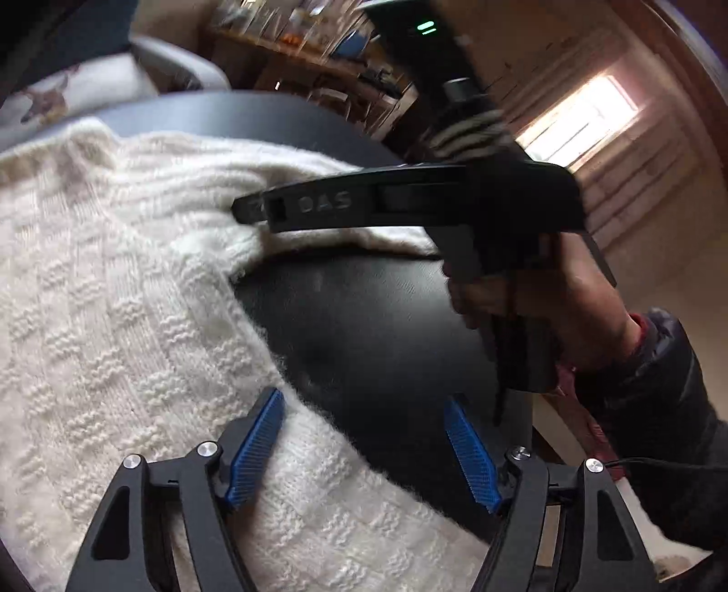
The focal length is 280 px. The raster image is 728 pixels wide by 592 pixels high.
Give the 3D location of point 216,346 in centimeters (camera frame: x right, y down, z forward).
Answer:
(-6.4, 1.2, 11.0)

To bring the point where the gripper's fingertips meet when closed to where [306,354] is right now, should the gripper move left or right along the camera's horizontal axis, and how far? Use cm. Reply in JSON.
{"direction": "left", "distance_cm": 2.8}

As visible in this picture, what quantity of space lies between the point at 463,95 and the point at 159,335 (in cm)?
15.1

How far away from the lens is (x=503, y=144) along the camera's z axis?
0.245 ft

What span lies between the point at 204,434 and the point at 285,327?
6.7 centimetres

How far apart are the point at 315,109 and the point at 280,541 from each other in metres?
0.50

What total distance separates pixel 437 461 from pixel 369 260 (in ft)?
0.48

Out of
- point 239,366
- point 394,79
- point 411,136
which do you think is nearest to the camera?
point 239,366

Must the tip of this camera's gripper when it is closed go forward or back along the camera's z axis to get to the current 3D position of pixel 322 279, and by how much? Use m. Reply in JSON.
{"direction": "forward", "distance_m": 0.041}

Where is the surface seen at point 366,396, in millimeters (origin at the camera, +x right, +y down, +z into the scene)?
(2, 41, 144)

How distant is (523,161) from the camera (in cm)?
7.3

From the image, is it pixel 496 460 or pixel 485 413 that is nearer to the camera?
pixel 496 460

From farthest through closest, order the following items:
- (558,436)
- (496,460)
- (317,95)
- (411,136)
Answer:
(411,136) → (558,436) → (317,95) → (496,460)

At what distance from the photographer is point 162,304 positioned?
100mm

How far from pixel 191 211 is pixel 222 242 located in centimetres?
3.2

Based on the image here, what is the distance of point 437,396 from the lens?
17.3cm

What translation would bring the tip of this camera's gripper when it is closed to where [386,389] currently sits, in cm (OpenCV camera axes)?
(1.3, 0.5, 2.4)

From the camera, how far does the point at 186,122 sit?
17.4 cm

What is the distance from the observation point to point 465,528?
126mm

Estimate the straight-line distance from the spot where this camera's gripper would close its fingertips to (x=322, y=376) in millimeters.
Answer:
22

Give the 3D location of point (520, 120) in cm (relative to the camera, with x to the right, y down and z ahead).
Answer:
(142.4, -178.4, 176.4)

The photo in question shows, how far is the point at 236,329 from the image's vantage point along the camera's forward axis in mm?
120

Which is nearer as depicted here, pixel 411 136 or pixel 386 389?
pixel 386 389

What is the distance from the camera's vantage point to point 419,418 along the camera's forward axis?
15.6 centimetres

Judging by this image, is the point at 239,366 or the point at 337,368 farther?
the point at 337,368

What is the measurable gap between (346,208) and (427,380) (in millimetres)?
121

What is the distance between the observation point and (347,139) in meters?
0.34
